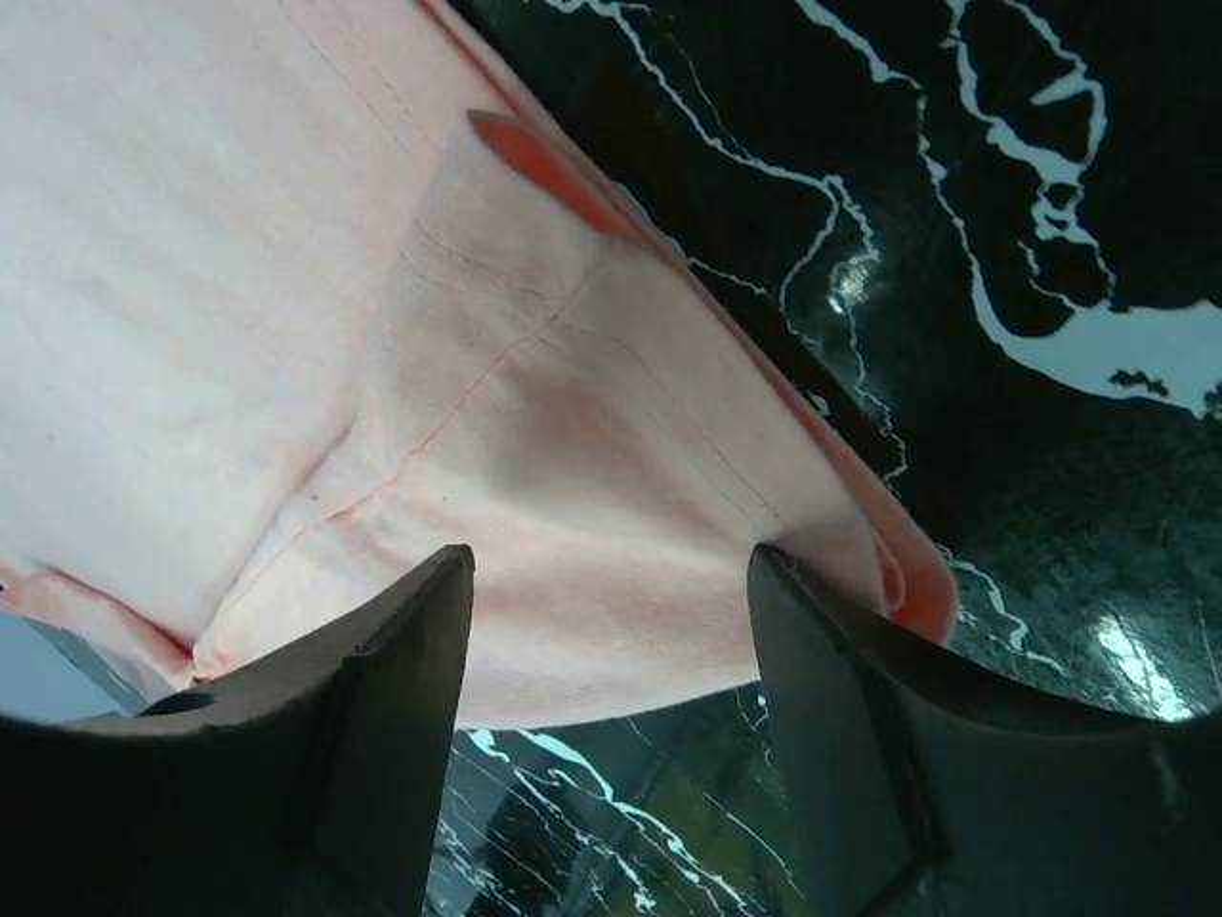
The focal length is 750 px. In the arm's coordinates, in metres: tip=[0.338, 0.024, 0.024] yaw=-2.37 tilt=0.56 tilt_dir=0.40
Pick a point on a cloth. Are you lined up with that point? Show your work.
Cloth: pixel (337, 323)
Going straight down, the gripper lands at: (631, 537)
Gap right in the image ≈ -0.080 m
Gap up in the image ≈ 0.026 m
Image right, in the arm's axes = (cos(yaw), sin(yaw)) = (cos(-2.37), sin(-2.37)) = (-0.717, -0.697)
Image up, in the arm's axes = (-sin(yaw), cos(yaw)) = (0.697, -0.717)
Move = gap right * image right + gap up * image up = -0.080 * (-0.717, -0.697) + 0.026 * (0.697, -0.717) = (0.075, 0.037) m
Goal = tip + move = (0.338, 0.024) + (0.075, 0.037) = (0.413, 0.061) m
Length of the move = sqrt(0.075^2 + 0.037^2) = 0.084 m
Lined up (within 0.02 m)? 0.084 >= 0.02, so no
